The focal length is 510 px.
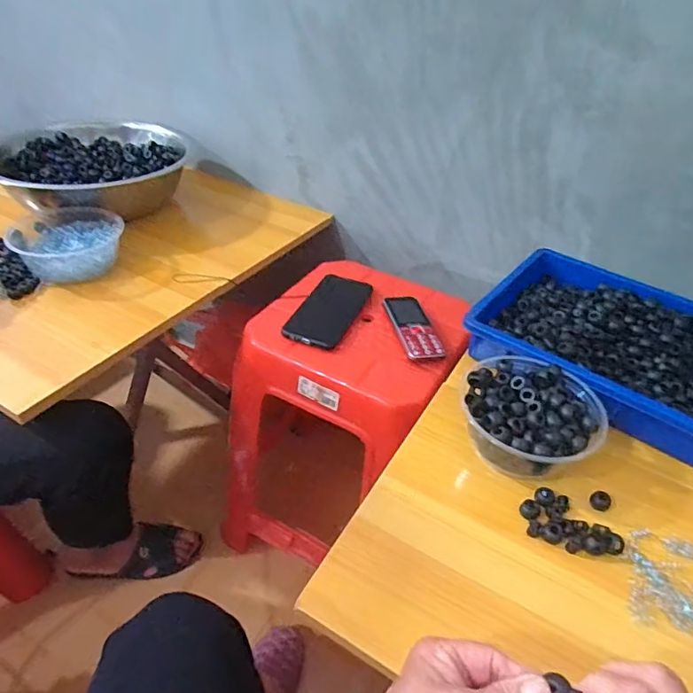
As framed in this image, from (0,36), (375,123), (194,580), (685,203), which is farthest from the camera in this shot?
(0,36)

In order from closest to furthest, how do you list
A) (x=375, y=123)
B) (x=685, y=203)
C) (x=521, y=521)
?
(x=521, y=521)
(x=685, y=203)
(x=375, y=123)

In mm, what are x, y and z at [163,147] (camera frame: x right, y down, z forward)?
(-342, -372, 960)

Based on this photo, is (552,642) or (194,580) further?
(194,580)

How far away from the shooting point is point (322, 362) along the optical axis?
0.671 meters

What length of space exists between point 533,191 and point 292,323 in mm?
390

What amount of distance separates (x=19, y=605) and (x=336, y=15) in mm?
1093

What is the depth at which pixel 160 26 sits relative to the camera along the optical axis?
1005 mm

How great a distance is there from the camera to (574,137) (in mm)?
678

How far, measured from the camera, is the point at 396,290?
0.821m

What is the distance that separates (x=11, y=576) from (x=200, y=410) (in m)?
0.472

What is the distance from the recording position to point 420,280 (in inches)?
35.89

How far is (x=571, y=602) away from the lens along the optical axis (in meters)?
0.411

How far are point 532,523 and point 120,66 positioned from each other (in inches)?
46.70

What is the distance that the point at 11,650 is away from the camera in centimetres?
81.0

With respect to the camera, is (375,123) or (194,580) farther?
(194,580)

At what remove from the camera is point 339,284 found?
2.632 feet

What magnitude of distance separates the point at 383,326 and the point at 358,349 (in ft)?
0.203

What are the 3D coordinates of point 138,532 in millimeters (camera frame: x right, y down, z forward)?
(-375, 335, 926)

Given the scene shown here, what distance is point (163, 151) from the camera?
0.951 m

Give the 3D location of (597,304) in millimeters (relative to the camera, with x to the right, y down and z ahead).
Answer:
(318, -53, 651)

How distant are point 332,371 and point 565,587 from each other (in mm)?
353

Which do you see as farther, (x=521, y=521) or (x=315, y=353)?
(x=315, y=353)
